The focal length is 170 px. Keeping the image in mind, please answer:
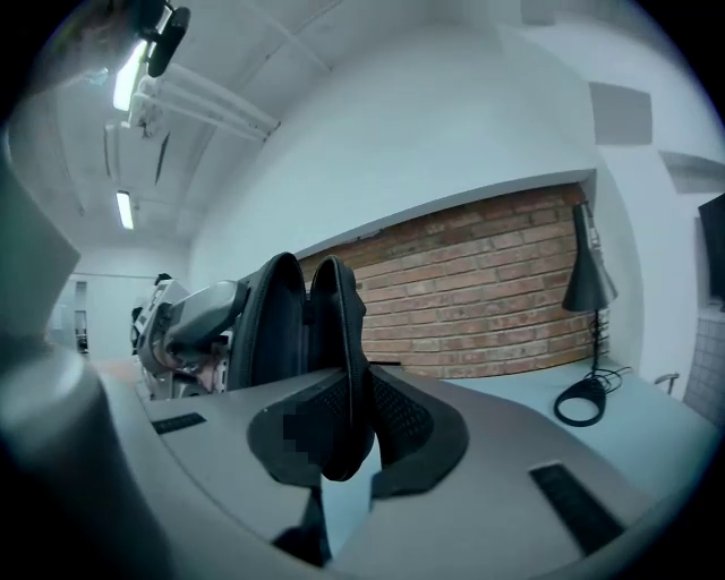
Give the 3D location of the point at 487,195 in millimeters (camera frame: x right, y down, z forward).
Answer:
(453, -330, 502)

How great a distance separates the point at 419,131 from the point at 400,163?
7.12 inches

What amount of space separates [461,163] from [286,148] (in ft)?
4.352

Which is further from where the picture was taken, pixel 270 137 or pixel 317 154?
pixel 270 137

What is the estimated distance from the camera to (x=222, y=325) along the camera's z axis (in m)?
0.091

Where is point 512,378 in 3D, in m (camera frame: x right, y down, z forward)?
(0.540, 0.337, 0.458)

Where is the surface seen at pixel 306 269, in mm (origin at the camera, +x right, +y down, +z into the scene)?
(-349, -103, 1020)

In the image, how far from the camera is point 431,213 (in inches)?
25.87

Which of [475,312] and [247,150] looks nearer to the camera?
[475,312]

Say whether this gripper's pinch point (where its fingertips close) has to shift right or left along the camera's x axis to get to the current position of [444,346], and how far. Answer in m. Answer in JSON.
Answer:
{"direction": "right", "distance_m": 0.328}

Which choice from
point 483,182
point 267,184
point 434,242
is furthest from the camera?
point 267,184

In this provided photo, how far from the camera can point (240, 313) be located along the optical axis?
9.7cm

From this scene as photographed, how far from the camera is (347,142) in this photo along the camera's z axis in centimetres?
77.1

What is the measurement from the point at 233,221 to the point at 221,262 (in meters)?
0.525

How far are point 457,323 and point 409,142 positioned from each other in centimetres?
77.6

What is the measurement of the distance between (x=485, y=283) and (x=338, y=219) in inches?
26.96

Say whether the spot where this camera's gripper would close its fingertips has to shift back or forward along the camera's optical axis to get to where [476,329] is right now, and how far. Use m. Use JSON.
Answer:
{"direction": "forward", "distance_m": 0.459}

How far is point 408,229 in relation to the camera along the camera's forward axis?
705 mm

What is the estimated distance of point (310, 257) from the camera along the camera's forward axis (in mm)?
1003

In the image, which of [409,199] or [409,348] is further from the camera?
[409,348]

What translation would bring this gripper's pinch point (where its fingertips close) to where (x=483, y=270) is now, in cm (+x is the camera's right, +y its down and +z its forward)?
(45.0, -11.1, 45.2)

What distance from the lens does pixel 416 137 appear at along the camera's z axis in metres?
0.577

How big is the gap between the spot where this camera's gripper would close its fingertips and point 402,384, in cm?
3.7

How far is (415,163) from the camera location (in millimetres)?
585

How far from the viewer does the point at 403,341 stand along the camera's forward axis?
0.703 meters

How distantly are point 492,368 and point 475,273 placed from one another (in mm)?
372

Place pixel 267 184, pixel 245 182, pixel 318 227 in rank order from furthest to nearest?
1. pixel 245 182
2. pixel 267 184
3. pixel 318 227
